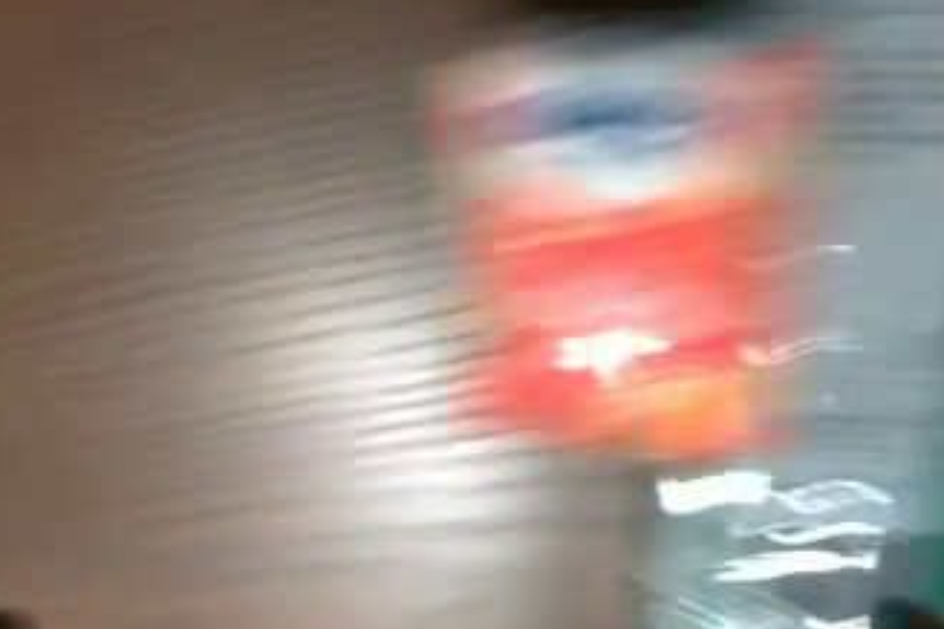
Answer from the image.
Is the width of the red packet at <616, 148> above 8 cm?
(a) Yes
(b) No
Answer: b
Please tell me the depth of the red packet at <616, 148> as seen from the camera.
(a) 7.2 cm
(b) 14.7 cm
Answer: b
